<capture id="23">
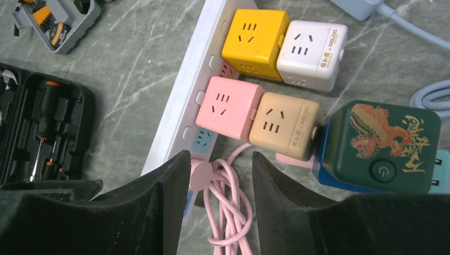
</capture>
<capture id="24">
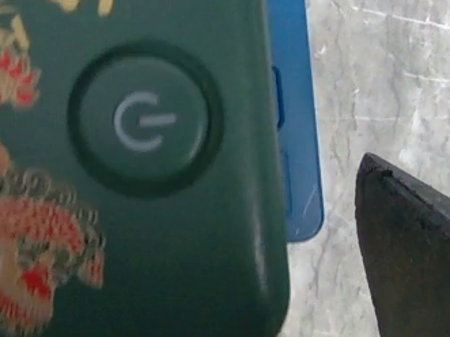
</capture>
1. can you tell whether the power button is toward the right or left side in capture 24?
left
